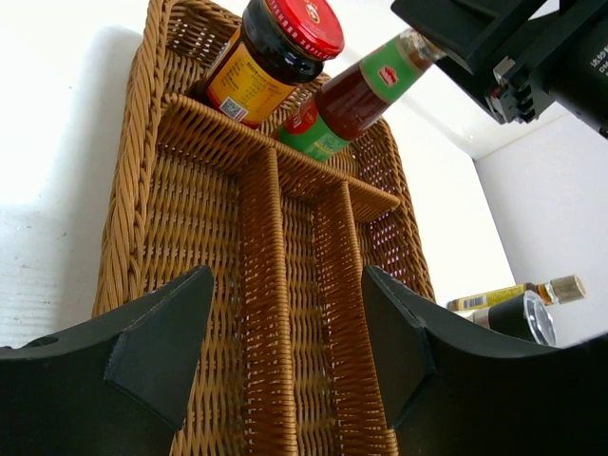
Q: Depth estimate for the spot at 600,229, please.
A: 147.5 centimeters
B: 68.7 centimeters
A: B: 68.7 centimeters
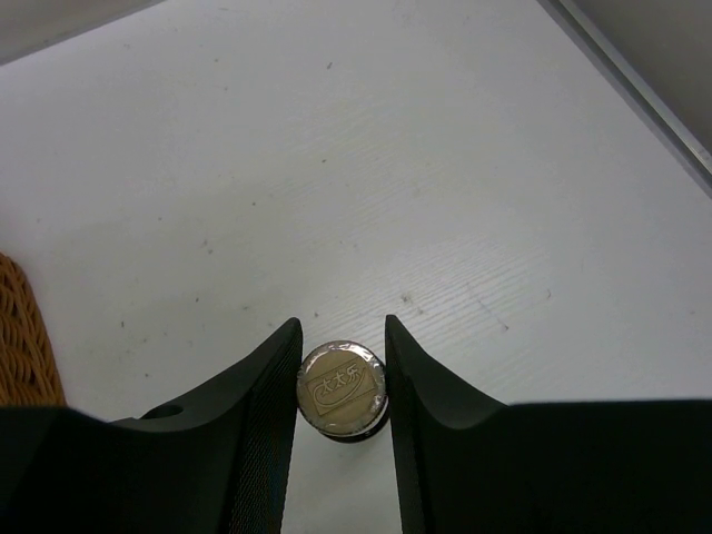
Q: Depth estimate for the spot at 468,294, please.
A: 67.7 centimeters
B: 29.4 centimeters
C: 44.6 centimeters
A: B: 29.4 centimeters
